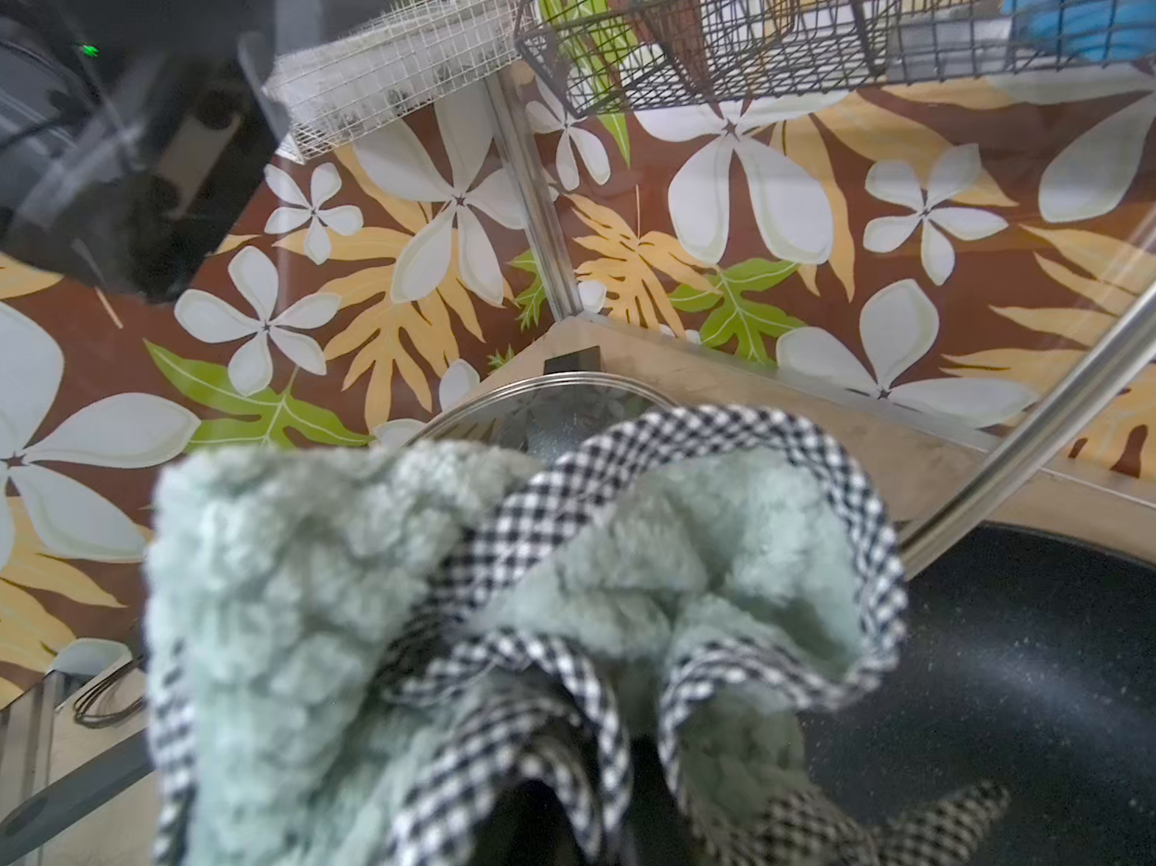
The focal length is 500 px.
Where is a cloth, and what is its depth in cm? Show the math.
Position in the image: (426, 623)
Endpoints: (149, 646), (899, 643)
Apparent span = sqrt((899 - 149)^2 + (646 - 643)^2) = 750 px
Real span: about 9.3 cm
Distance from the camera = focal length * real span / apparent span = 500 * 9.3 / 750 = 6.2 cm
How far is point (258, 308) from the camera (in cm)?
53.2
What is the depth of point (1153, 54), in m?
0.171
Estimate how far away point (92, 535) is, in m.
0.499
